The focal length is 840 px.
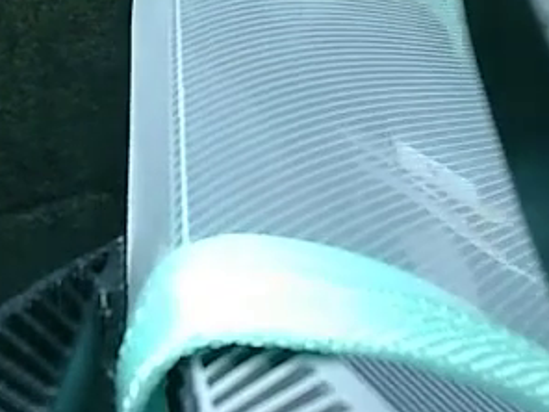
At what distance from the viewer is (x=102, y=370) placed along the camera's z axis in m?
0.123

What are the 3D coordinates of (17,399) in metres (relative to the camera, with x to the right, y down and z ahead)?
(-0.030, 0.022, 0.097)

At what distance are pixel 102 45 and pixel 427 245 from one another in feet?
0.474

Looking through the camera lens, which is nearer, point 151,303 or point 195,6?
point 151,303

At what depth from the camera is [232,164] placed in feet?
0.542

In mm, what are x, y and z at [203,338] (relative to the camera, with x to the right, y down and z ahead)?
(-9, 16, 104)

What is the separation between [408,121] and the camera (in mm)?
195

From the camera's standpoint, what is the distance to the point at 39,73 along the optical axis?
27.3 centimetres

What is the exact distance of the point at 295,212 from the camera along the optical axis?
16.7 cm

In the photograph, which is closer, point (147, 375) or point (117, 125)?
point (147, 375)

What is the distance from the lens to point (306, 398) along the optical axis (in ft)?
0.319

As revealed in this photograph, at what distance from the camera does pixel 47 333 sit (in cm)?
10.9

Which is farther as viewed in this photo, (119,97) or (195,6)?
(119,97)

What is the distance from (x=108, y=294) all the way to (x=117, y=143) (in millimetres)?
161

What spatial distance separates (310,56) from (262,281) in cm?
9.4

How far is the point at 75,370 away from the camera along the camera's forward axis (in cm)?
10.9

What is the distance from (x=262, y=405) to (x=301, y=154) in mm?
86
